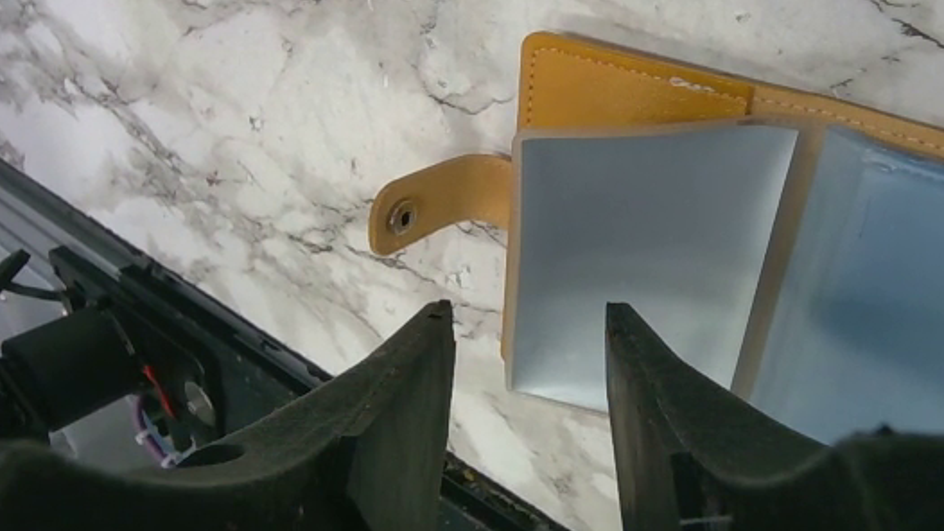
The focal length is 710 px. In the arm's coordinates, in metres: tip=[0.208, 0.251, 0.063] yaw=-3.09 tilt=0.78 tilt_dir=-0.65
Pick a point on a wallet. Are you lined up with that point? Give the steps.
Wallet: at (862, 268)
Where the gripper would land if it went straight down: (587, 280)
Error right in the picture: about 0.056 m
Error up in the picture: about 0.011 m
Picture right, in the arm's axes = (cos(yaw), sin(yaw)) = (cos(-3.09), sin(-3.09)) = (-0.999, -0.052)
Picture up, in the arm's axes = (-sin(yaw), cos(yaw)) = (0.052, -0.999)
Move = error right * picture right + error up * picture up = 0.056 * (-0.999, -0.052) + 0.011 * (0.052, -0.999) = (-0.055, -0.014) m
New position = tip + move = (0.208, 0.251) + (-0.055, -0.014) = (0.153, 0.237) m
Distance to move = sqrt((-0.055)^2 + (-0.014)^2) = 0.057 m
Lined up (within 0.02 m)? 0.057 >= 0.02, so no
